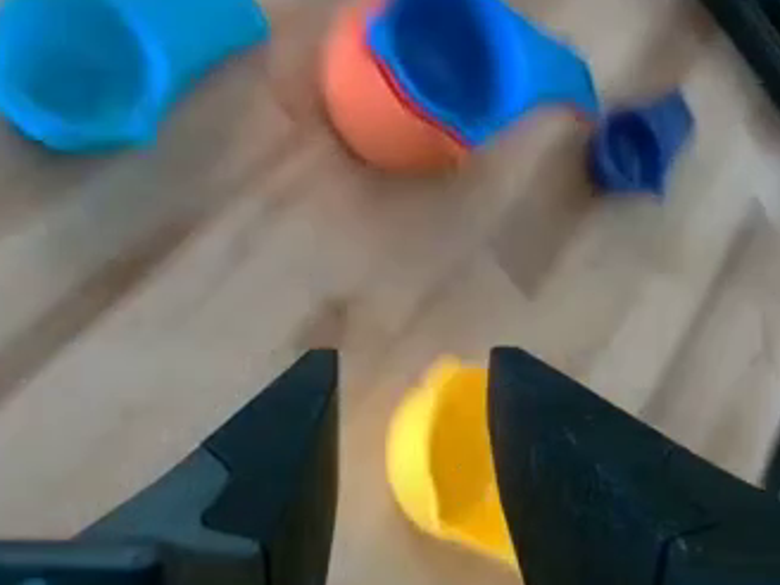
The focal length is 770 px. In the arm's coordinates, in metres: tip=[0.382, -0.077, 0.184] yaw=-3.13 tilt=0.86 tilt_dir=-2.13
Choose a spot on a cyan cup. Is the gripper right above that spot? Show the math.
Cyan cup: pixel (105, 43)
Spot straight below the gripper: (88, 469)
Offset right in the image: about -0.016 m (measured in the arm's xy plane; from this camera angle, the point appears right of the landing spot)
Offset up in the image: about 0.153 m
Image right, in the arm's axes = (cos(yaw), sin(yaw)) = (cos(-3.13), sin(-3.13)) = (-1.000, -0.012)
Image up, in the arm's axes = (-sin(yaw), cos(yaw)) = (0.012, -1.000)
Move = offset right * image right + offset up * image up = -0.016 * (-1.000, -0.012) + 0.153 * (0.012, -1.000) = (0.018, -0.153) m
Goal = tip + move = (0.382, -0.077) + (0.018, -0.153) = (0.400, -0.230) m
Distance to move = sqrt(0.018^2 + (-0.153)^2) = 0.154 m
Lined up (within 0.02 m)? 0.154 >= 0.02, so no
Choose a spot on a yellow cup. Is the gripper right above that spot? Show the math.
Yellow cup: pixel (438, 457)
Spot straight below the gripper: (88, 469)
Offset right in the image: about 0.132 m
Offset up in the image: about 0.007 m
Image right, in the arm's axes = (cos(yaw), sin(yaw)) = (cos(-3.13), sin(-3.13)) = (-1.000, -0.012)
Image up, in the arm's axes = (-sin(yaw), cos(yaw)) = (0.012, -1.000)
Move = offset right * image right + offset up * image up = 0.132 * (-1.000, -0.012) + 0.007 * (0.012, -1.000) = (-0.132, -0.009) m
Goal = tip + move = (0.382, -0.077) + (-0.132, -0.009) = (0.250, -0.086) m
Distance to move = sqrt((-0.132)^2 + (-0.009)^2) = 0.132 m
Lined up (within 0.02 m)? 0.132 >= 0.02, so no
